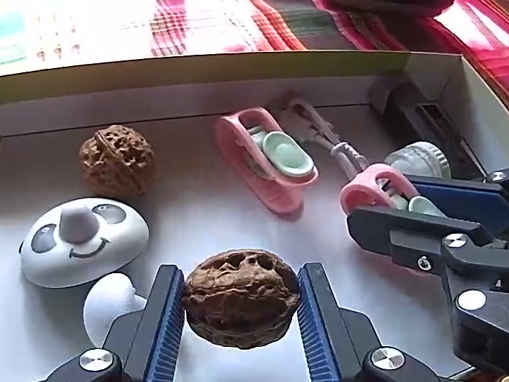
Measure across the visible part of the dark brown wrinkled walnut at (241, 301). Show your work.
Actual span ≈ 2.8 cm
Endpoints: (241, 248), (241, 350)
Span in the image = 350 - 248 = 102 px
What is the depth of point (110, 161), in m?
0.15
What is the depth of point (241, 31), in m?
0.26
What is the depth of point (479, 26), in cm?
32.6
